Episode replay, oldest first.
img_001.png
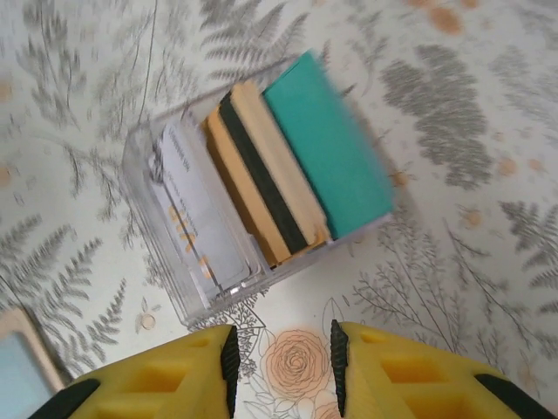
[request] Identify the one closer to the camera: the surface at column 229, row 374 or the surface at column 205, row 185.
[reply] The surface at column 229, row 374 sits closer.
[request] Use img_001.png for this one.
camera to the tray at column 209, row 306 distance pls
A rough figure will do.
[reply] Estimated at 7 inches.
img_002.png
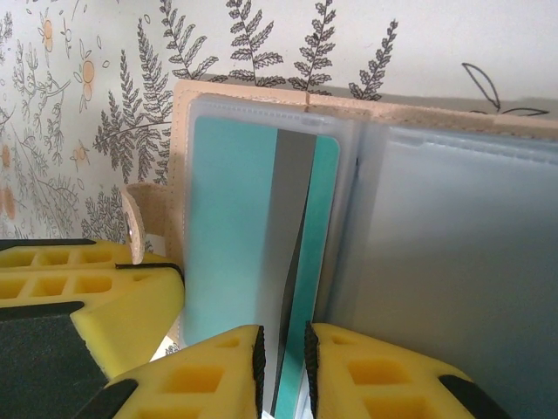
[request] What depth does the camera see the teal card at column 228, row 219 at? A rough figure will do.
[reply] It's 4 inches away.
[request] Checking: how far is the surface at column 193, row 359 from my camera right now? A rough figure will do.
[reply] 3 inches.
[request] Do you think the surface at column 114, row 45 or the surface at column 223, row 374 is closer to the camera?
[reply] The surface at column 223, row 374 is closer.
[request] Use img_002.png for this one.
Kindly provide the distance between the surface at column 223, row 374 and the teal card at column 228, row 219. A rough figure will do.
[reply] Just about 2 inches.
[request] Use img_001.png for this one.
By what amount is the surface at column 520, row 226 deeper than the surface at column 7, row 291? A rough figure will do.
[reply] Roughly 3 inches farther from the camera.
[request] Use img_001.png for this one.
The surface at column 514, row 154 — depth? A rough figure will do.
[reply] Roughly 11 inches.
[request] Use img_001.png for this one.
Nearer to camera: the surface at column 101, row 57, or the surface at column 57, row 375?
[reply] Going with the surface at column 57, row 375.
